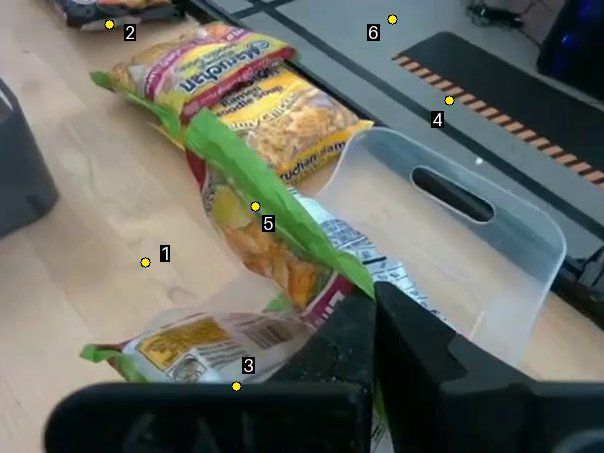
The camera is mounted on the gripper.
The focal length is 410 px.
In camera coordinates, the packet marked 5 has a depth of 12 cm.
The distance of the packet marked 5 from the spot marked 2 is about 41 cm.
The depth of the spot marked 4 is 181 cm.
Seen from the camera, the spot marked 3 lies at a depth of 4 cm.
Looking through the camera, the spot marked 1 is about 28 cm away.
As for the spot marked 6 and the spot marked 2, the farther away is the spot marked 6.
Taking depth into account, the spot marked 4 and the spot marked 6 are 73 cm apart.
